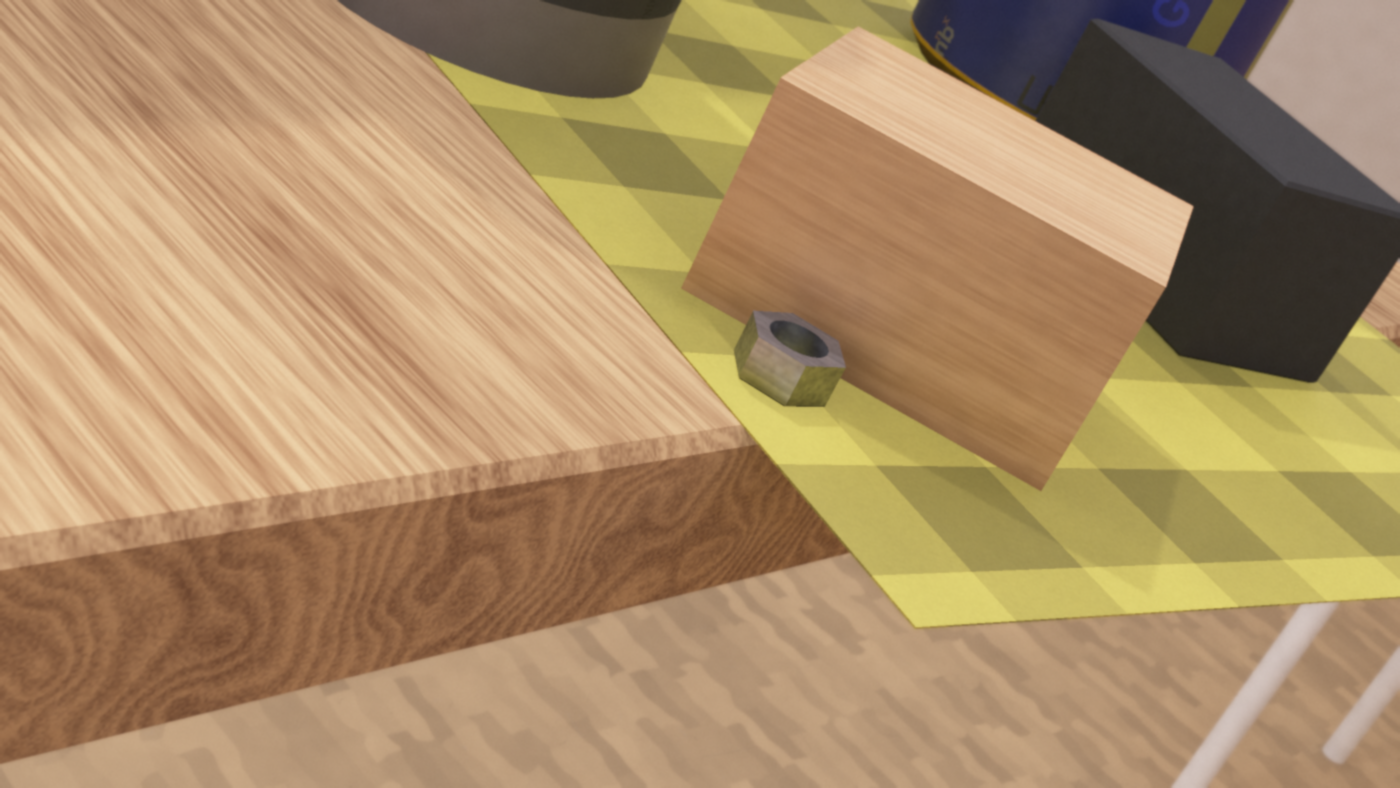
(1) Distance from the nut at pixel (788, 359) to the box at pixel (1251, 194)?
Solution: About 11.4 centimetres.
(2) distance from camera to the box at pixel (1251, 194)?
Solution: About 32.2 centimetres.
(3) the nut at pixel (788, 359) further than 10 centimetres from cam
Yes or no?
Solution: Yes.
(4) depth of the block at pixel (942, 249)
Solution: About 25.5 centimetres.
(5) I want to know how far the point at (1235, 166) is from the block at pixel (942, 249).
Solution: About 9.5 centimetres.
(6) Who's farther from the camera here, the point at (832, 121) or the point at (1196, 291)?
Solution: The point at (1196, 291).
